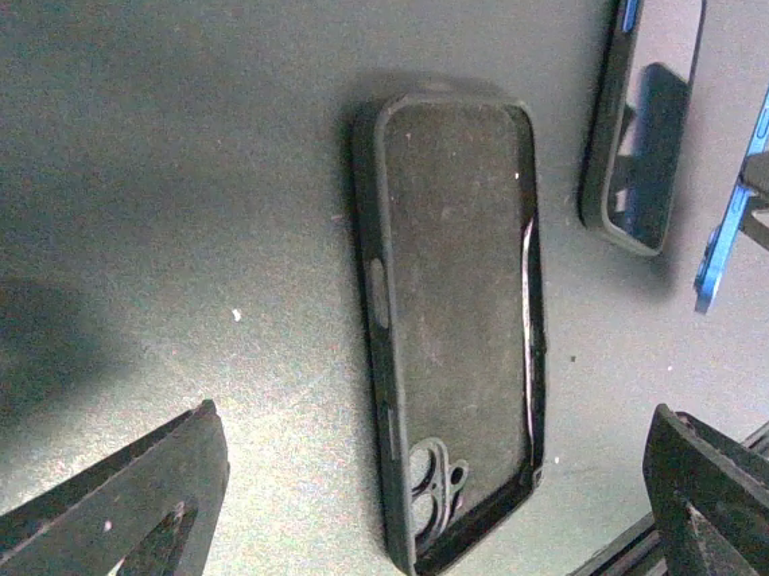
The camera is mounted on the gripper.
which way in the cam pic up or down so the jaws face the phone at x=641, y=108 up
Figure out whether the phone at x=641, y=108 lies left or right of the hand. right
fingertips to the black case at x=453, y=404, forward component along the gripper's axis only (inches)? 2.8 inches
Could you tell me how far to the left or right the black case at x=453, y=404 is from the fingers (inches)? 0.2 inches to the right
What is the depth gap between the gripper fingertips and the phone at x=641, y=108, along the approach direction only (inches)? 6.8 inches
